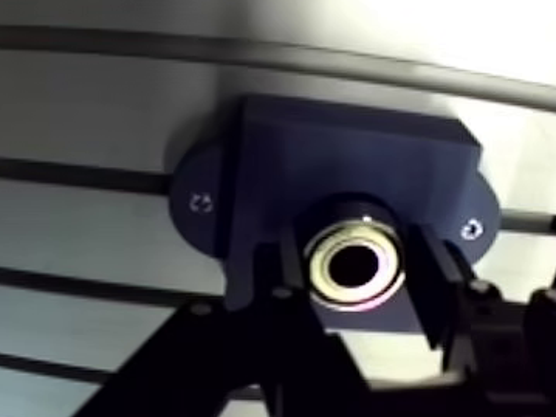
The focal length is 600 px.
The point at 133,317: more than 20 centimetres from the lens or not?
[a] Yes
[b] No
[a] Yes
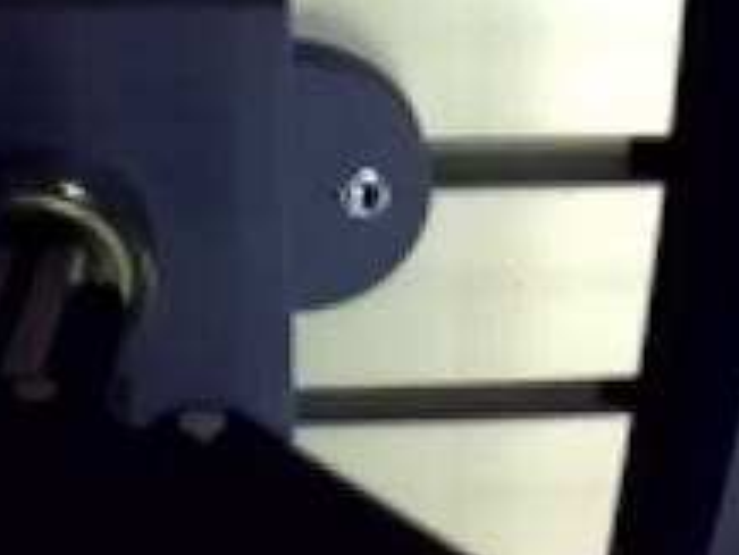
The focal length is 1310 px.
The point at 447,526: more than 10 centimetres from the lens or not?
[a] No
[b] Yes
[b] Yes
